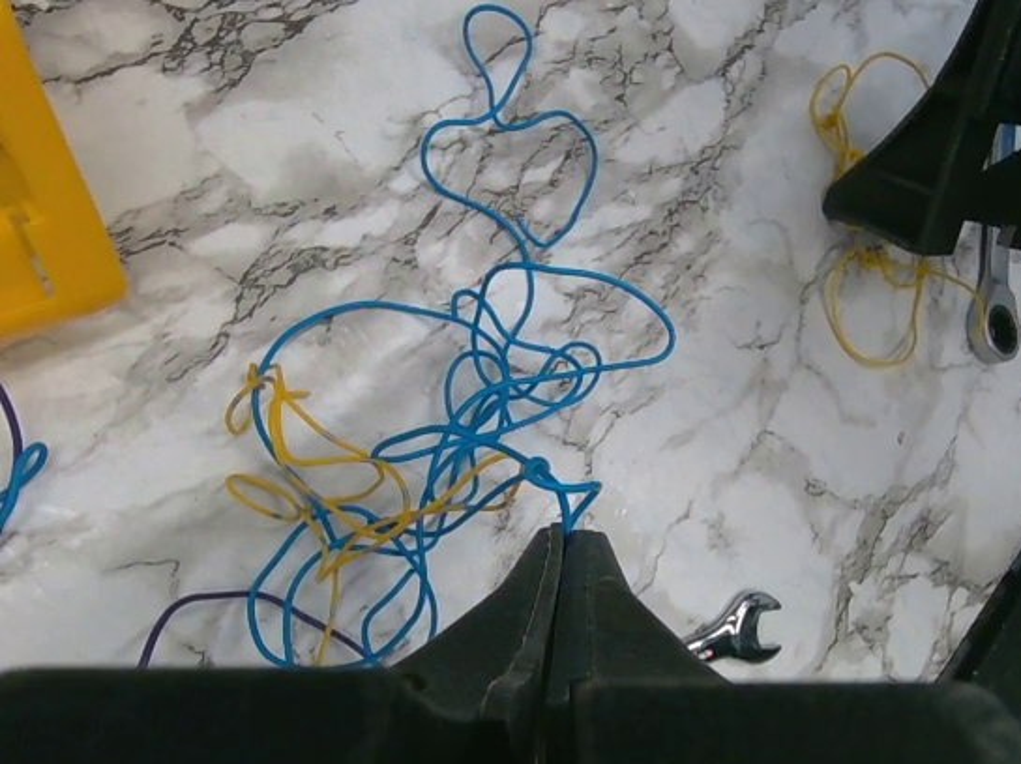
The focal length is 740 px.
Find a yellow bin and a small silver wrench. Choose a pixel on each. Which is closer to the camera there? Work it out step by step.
Yellow bin: at (60, 266), depth ~ 16.2 cm
Small silver wrench: at (731, 635), depth ~ 29.2 cm
Compare the depths: 16.2 < 29.2
Closer to the camera: yellow bin
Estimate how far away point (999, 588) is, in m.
0.399
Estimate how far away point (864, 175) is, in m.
0.329
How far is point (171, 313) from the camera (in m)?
0.206
